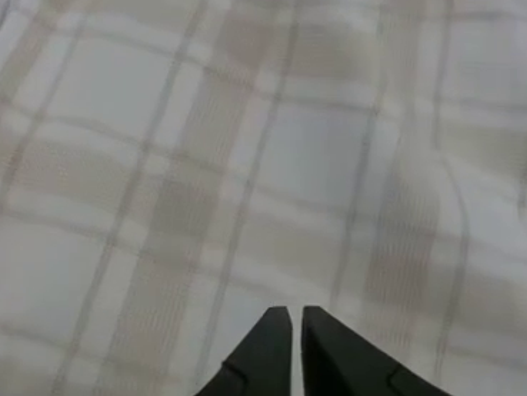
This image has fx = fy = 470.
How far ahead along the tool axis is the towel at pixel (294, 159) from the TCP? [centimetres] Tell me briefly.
Approximately 8.0cm.
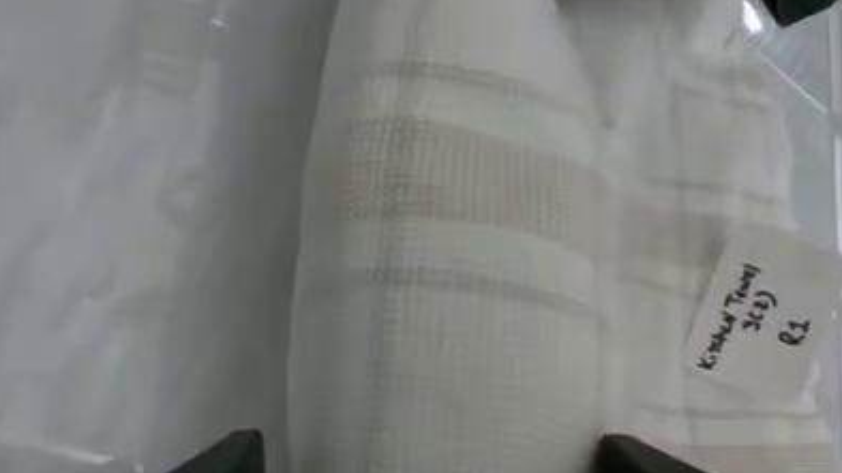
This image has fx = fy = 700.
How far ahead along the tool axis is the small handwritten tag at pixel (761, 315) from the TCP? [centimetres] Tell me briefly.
Approximately 9.9cm.
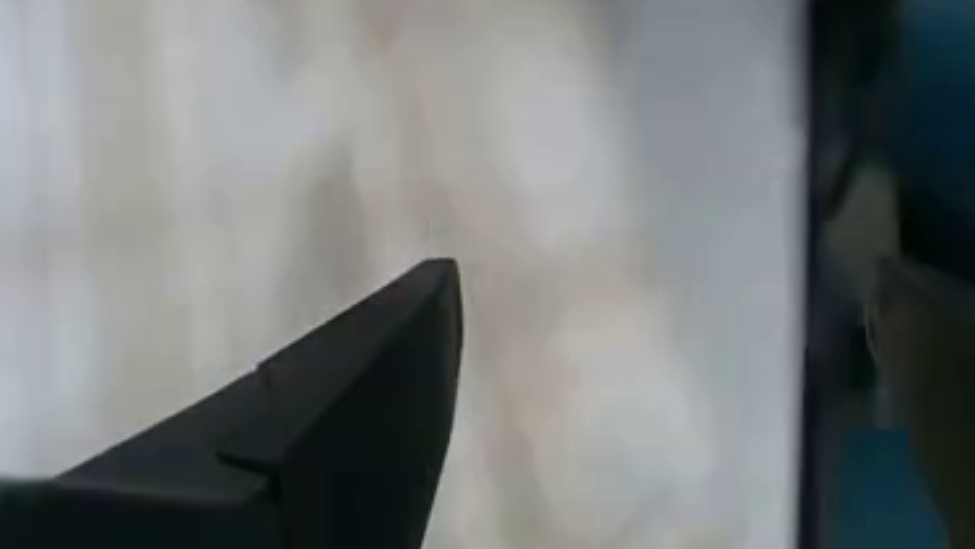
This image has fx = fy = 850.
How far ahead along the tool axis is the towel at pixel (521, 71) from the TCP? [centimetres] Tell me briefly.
Approximately 17.2cm.
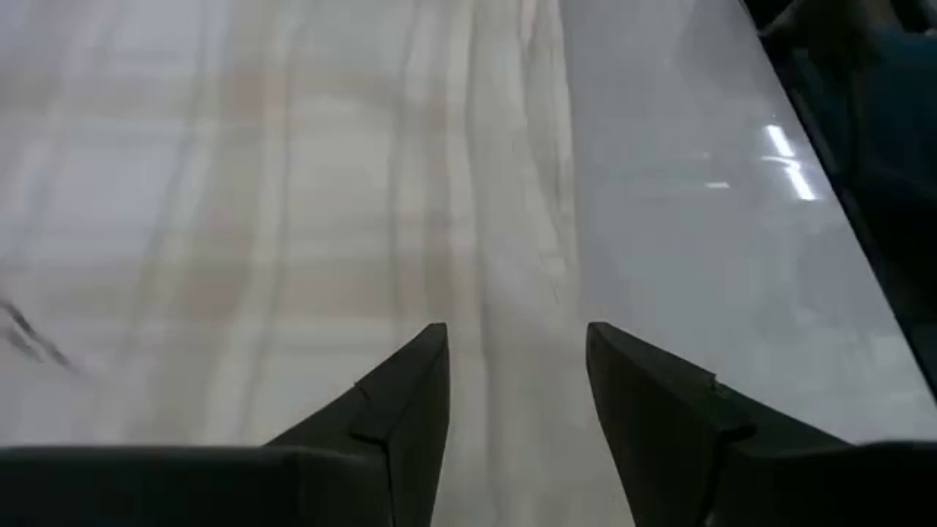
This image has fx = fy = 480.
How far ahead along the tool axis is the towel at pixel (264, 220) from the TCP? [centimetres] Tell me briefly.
Approximately 7.2cm.
